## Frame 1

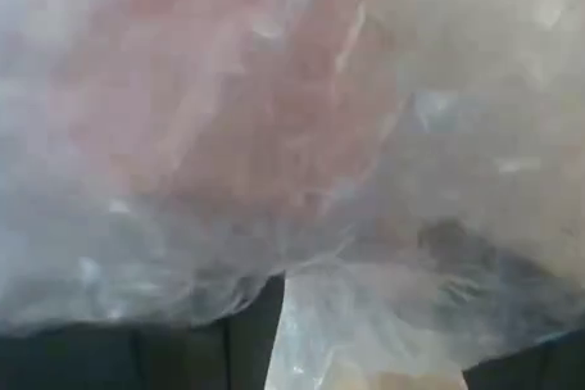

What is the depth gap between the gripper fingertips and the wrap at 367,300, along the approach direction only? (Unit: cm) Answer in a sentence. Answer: The along-axis distance from the fingertips to the wrap at 367,300 works out to 2.2 cm.
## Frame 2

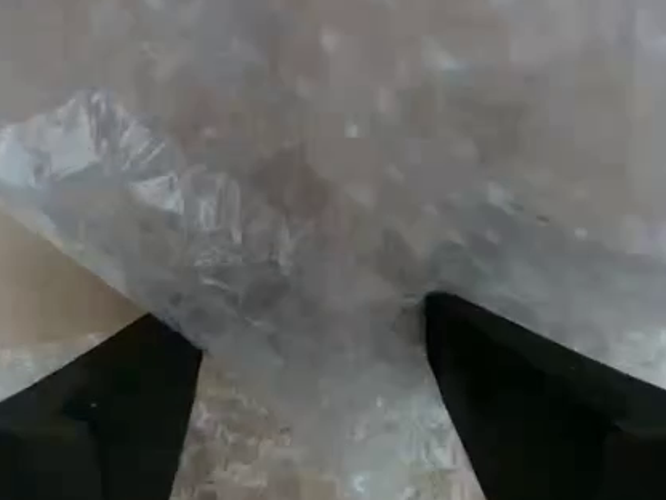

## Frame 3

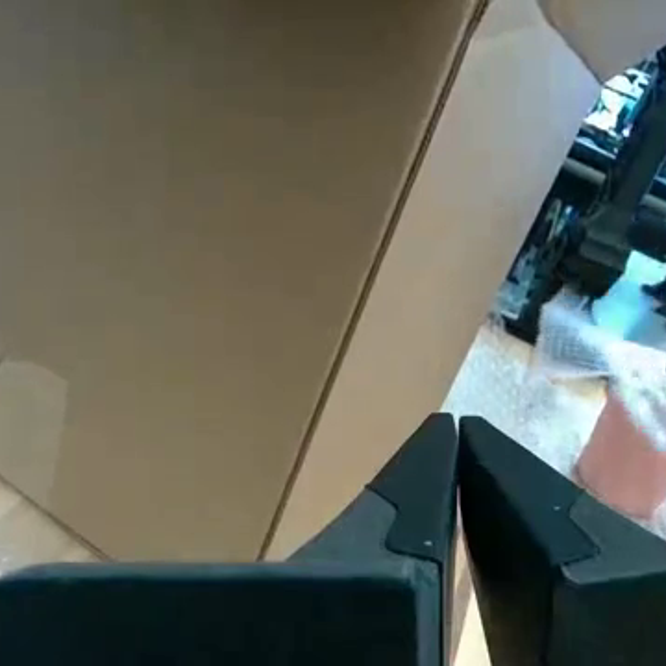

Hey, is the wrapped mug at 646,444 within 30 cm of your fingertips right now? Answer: No
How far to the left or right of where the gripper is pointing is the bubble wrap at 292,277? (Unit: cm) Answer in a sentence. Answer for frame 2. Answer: In the left-right direction, the bubble wrap at 292,277 is displaced from the claw by 0.6 cm to the left.
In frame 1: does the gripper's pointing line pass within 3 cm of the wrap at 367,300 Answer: No
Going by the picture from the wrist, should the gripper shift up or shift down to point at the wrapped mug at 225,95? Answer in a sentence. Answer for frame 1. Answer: To be aimed dead at the wrapped mug at 225,95, I should move in my camera view up.
